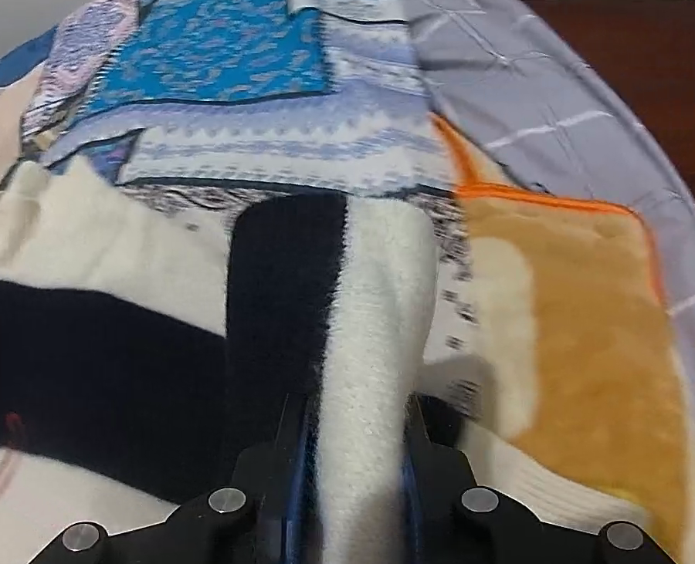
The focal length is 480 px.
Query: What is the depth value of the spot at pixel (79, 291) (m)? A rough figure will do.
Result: About 0.23m
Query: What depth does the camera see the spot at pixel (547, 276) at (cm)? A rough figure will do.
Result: About 25cm
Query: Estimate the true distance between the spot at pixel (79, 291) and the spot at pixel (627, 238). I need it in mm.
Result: About 340mm
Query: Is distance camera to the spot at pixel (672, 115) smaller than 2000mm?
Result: Yes
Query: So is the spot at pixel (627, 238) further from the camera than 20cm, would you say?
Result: Yes
